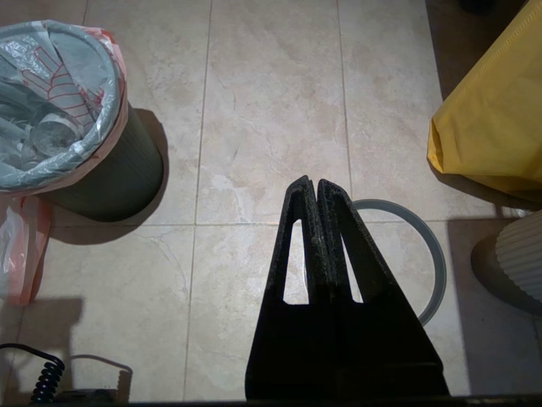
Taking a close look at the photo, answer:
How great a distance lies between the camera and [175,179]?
742 mm

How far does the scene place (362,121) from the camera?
0.752 meters

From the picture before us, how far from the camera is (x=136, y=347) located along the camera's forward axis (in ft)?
2.128

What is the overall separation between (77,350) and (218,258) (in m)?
0.293

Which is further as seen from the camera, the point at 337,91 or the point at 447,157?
the point at 337,91

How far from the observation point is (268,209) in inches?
28.00

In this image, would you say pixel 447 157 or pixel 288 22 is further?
pixel 288 22

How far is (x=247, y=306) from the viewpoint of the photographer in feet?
2.158

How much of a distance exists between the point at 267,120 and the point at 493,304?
1.840ft

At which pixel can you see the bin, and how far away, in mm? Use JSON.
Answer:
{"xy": [112, 170], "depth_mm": 606}

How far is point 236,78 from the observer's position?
798 millimetres

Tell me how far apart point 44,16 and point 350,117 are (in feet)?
2.464

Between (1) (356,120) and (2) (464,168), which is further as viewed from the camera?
(1) (356,120)

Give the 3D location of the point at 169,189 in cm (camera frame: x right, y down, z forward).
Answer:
(-20.3, -2.9, 73.7)

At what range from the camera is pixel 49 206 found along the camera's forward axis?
2.401ft

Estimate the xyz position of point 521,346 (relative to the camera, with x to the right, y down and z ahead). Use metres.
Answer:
(0.438, 0.251, 0.604)

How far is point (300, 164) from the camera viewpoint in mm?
735

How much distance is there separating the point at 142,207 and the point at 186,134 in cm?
17.3
